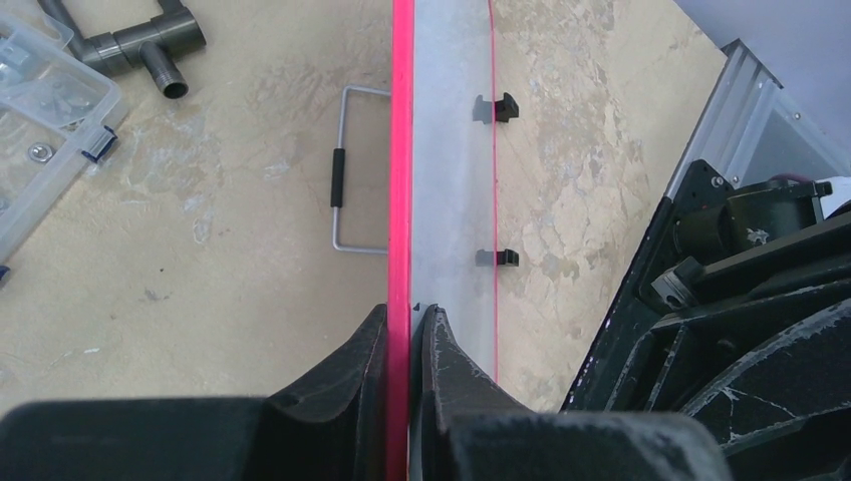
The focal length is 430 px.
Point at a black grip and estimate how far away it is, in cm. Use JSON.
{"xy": [338, 170], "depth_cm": 38.1}
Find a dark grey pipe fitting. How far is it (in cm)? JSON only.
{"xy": [158, 40], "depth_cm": 32.9}
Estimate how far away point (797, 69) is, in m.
0.575
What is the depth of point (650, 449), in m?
0.034
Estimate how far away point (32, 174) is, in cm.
30.9
